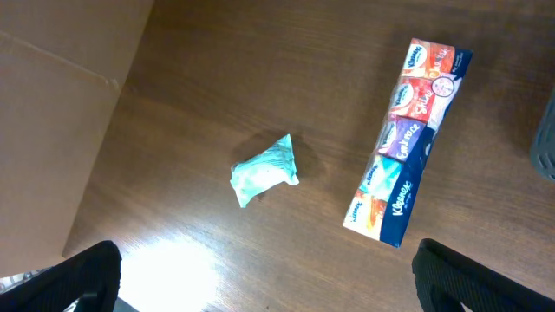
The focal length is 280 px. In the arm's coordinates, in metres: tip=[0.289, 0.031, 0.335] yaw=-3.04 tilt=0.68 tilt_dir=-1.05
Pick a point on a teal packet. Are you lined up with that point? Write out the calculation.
Teal packet: pixel (269, 169)
Going straight down, the gripper lands at: (346, 214)
Gap right in the image: about -0.114 m
Gap up in the image: about 0.064 m
Image right, in the arm's axes = (cos(yaw), sin(yaw)) = (cos(-3.04), sin(-3.04)) = (-0.995, -0.101)
Image up, in the arm's axes = (-sin(yaw), cos(yaw)) = (0.101, -0.995)
Move = gap right * image right + gap up * image up = -0.114 * (-0.995, -0.101) + 0.064 * (0.101, -0.995) = (0.120, -0.052) m
Goal = tip + move = (0.289, 0.031) + (0.120, -0.052) = (0.409, -0.021) m
Distance to move = sqrt(0.120^2 + (-0.052)^2) = 0.131 m
Lined up (within 0.02 m)? 0.131 >= 0.02, so no
